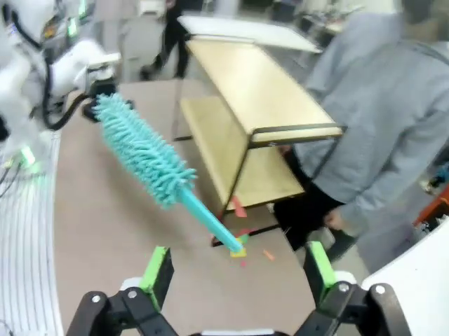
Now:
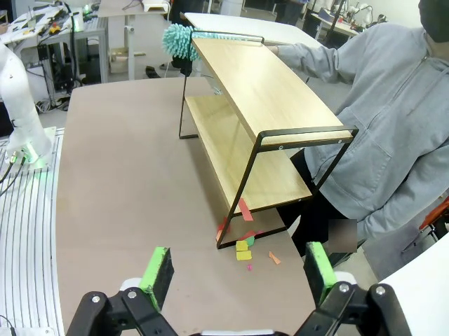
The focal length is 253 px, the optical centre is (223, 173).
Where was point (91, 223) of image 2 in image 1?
[88, 224]
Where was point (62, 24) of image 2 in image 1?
[56, 29]
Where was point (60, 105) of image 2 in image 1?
[55, 110]
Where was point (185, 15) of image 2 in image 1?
[178, 19]
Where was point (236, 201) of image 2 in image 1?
[229, 199]
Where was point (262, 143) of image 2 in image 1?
[253, 140]
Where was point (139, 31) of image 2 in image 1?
[133, 35]
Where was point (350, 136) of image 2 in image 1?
[339, 133]
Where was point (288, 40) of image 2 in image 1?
[280, 42]
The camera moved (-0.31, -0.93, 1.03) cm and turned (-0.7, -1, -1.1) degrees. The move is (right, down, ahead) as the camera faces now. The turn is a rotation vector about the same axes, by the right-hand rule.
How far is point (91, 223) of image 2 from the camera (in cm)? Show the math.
In image 1: (88, 224)
Lens distortion: too large to triangulate
Estimated depth ≈ 56.7 cm
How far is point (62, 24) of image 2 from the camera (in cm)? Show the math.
In image 1: (56, 29)
Lens distortion: too large to triangulate
Estimated depth ≈ 163.4 cm
